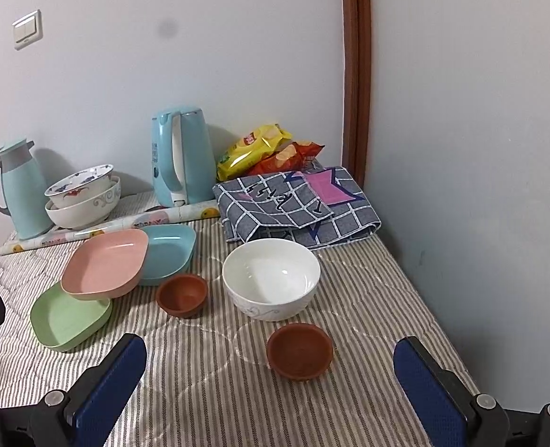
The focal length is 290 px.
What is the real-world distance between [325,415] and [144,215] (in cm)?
48.0

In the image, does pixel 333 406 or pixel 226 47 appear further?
pixel 226 47

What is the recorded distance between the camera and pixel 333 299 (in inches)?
15.16

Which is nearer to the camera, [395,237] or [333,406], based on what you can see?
[333,406]

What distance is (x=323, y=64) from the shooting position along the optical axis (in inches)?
25.62

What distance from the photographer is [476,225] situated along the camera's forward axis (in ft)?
1.278

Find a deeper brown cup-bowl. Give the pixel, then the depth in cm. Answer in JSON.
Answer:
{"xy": [182, 294], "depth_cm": 38.7}

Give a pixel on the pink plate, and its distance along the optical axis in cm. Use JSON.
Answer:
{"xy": [105, 263], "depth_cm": 40.6}

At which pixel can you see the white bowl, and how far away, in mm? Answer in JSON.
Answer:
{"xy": [270, 278], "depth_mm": 396}

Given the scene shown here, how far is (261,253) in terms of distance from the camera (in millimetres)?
403

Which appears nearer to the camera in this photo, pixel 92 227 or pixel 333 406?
pixel 333 406

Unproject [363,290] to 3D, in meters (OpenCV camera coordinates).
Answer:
(0.128, 0.095, 0.399)

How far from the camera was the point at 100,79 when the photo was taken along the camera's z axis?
54.2 centimetres

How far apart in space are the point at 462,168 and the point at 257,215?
350 mm

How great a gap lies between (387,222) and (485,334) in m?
0.379

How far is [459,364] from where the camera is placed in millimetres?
283

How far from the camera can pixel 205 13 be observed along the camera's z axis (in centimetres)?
53.1

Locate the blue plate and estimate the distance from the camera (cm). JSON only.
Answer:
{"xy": [169, 253], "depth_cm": 47.3}

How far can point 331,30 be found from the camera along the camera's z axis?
60.4 cm

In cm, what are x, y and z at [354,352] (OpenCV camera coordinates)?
(9.5, 15.1, 31.1)

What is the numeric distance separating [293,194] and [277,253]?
167 millimetres

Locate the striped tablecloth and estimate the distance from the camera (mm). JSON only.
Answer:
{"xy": [189, 428], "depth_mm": 236}

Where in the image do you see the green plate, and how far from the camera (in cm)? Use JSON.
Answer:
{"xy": [70, 318], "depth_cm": 34.6}
